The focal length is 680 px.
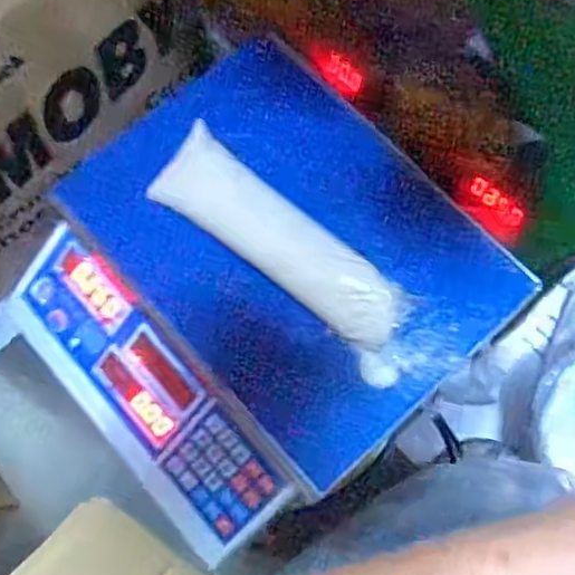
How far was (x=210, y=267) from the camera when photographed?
49.7 centimetres

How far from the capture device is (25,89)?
68.3 centimetres

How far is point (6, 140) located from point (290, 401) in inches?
17.12

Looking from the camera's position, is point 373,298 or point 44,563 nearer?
point 373,298

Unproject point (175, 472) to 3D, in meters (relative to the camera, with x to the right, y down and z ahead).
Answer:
(-0.084, 0.140, 0.511)

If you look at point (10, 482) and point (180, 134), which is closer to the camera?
point (180, 134)

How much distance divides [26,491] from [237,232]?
593mm

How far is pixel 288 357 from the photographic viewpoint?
485mm

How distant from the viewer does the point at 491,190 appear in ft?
1.835

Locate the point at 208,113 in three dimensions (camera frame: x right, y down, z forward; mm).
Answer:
(-59, -129, 502)

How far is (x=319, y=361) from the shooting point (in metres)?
0.481

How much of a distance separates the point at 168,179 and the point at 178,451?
0.670 ft

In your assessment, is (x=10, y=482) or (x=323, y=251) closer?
(x=323, y=251)

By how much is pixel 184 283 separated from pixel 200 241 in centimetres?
3.3

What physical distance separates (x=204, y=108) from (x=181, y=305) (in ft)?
0.482

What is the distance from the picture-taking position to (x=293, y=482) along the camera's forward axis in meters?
0.470

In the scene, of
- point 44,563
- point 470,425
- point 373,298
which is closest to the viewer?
point 373,298

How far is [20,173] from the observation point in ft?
2.420

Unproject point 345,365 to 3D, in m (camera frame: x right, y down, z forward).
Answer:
(0.041, 0.055, 0.477)

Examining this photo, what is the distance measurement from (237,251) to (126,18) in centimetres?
34.9

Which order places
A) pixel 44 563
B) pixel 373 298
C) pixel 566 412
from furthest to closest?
pixel 566 412 → pixel 44 563 → pixel 373 298

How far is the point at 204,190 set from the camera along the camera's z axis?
1.642ft

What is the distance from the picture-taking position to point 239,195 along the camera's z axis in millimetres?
500
